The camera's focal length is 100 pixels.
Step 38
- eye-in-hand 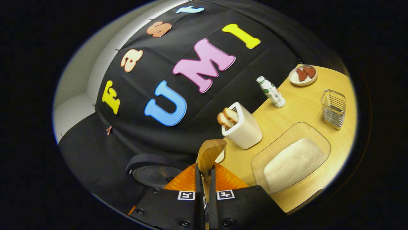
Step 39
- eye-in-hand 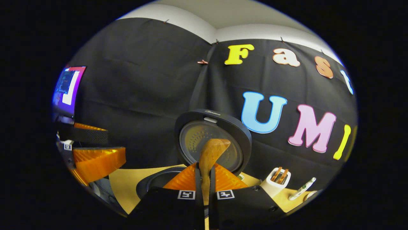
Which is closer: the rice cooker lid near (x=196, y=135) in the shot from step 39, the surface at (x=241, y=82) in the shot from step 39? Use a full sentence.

Weighing the rice cooker lid near (x=196, y=135) in the shot from step 39 against the surface at (x=241, y=82) in the shot from step 39 for camera distance, the nearer is the rice cooker lid near (x=196, y=135) in the shot from step 39.

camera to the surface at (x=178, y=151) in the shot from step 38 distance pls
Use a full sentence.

As far as I can tell, the surface at (x=178, y=151) in the shot from step 38 is 80.3 cm from the camera.

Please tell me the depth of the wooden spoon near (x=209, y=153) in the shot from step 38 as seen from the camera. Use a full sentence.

The depth of the wooden spoon near (x=209, y=153) in the shot from step 38 is 11.2 cm.

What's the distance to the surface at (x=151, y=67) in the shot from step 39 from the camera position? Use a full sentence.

As far as I can tell, the surface at (x=151, y=67) in the shot from step 39 is 69.1 cm from the camera.

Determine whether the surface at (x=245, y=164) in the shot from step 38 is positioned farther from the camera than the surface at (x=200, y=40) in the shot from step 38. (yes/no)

no

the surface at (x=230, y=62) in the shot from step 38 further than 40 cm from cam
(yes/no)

yes

